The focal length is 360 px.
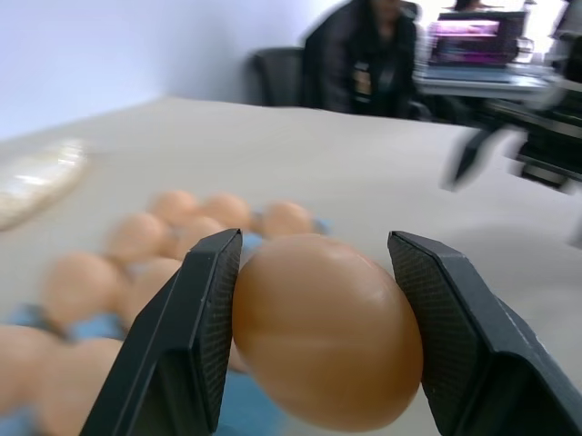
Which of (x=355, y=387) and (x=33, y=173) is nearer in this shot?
(x=355, y=387)

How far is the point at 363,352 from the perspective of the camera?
7.2cm

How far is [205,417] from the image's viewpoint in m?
0.065

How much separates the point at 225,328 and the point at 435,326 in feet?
0.146

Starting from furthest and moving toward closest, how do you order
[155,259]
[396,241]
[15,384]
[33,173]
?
[33,173] > [155,259] > [15,384] > [396,241]

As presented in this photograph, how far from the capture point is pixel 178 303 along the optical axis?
65 mm

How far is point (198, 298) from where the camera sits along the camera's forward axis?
2.57 inches

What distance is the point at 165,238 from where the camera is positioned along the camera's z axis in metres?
0.245

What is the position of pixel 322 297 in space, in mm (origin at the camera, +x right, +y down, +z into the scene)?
(7, 17, 77)

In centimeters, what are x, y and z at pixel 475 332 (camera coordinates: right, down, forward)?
(3.1, 1.9, 6.0)

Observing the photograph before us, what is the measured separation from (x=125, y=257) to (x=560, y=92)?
0.957 ft

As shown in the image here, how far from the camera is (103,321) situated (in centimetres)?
19.6

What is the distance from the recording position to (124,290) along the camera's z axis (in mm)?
206

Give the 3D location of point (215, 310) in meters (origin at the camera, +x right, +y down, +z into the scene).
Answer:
(-0.015, 0.018, 0.072)

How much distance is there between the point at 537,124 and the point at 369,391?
0.230 meters

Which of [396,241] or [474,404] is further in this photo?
[396,241]

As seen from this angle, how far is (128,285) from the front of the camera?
207mm

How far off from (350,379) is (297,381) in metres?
0.011

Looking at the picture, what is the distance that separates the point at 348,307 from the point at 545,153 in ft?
0.734

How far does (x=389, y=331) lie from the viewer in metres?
0.074

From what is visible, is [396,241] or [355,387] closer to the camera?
[355,387]

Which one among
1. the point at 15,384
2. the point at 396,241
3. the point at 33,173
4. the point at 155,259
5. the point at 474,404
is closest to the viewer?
the point at 474,404
